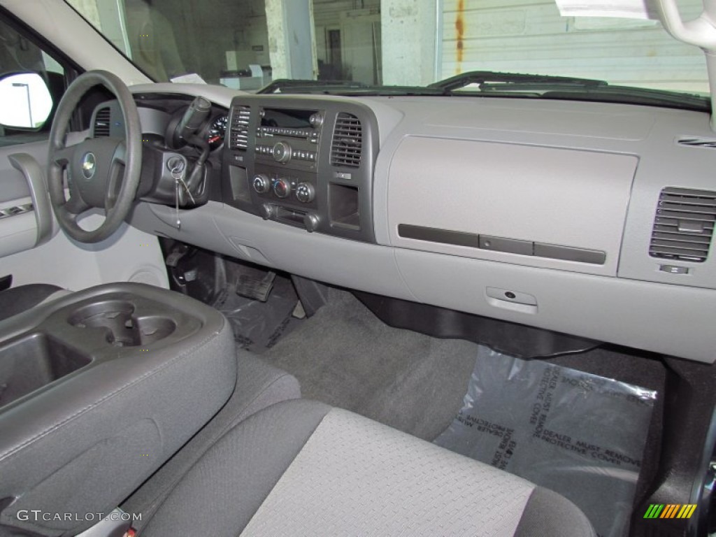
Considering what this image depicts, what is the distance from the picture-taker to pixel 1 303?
1.74 meters

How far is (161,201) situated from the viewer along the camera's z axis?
6.72ft

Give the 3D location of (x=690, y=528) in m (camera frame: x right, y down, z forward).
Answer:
(0.90, 0.71, 1.48)

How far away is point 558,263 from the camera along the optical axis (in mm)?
1436

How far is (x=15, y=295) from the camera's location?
176 cm

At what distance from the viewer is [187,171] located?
2045mm

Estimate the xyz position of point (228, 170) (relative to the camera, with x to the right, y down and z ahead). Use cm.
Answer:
(-48, -37, 204)

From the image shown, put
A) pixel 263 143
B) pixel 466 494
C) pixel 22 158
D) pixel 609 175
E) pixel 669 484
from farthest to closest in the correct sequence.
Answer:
pixel 22 158 > pixel 263 143 > pixel 669 484 > pixel 609 175 > pixel 466 494

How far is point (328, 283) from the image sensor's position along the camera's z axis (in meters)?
2.29

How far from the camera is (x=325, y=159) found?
169 centimetres

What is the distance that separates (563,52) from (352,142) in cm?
463

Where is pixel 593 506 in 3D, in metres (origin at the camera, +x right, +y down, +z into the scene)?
(0.77, 0.78, 1.78)

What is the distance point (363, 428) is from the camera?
1138 mm

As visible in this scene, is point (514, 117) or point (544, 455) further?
point (544, 455)

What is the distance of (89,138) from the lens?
2.00 metres

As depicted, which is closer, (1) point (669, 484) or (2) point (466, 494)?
(2) point (466, 494)

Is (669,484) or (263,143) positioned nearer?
(669,484)

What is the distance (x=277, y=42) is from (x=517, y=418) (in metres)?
6.42

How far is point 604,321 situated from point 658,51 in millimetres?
3465

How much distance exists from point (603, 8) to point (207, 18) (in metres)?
7.88

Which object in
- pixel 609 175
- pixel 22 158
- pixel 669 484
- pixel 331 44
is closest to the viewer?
pixel 609 175

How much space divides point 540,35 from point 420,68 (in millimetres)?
1219

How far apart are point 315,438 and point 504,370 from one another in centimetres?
134
